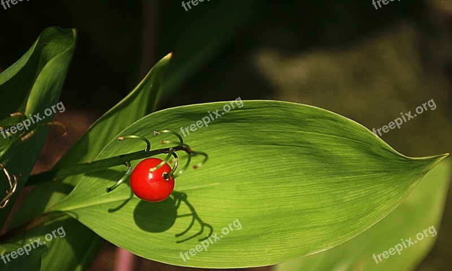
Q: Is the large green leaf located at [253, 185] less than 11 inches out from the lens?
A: yep
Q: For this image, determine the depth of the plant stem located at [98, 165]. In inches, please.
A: about 5.4 inches
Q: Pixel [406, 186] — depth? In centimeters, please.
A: about 14.2 centimeters
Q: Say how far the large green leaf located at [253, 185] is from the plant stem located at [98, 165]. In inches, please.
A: about 1.4 inches
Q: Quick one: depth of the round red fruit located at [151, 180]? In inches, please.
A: about 5.3 inches
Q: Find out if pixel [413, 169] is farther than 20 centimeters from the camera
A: nope
